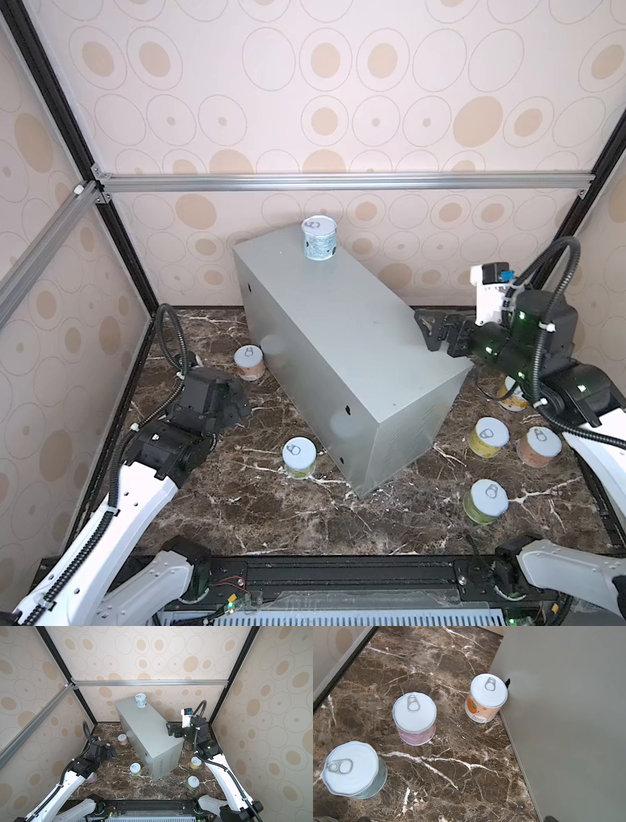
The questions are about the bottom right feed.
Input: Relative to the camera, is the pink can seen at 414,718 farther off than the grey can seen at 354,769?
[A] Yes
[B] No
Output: [A] Yes
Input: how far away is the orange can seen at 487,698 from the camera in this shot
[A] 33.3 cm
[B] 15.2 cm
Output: [A] 33.3 cm
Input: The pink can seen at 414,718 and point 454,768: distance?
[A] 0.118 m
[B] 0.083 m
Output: [A] 0.118 m
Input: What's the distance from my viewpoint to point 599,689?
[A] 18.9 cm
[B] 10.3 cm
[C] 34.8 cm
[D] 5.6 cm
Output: [A] 18.9 cm
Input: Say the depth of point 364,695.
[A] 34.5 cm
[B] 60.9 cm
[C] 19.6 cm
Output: [A] 34.5 cm
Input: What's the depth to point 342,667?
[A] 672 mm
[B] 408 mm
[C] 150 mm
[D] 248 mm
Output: [B] 408 mm
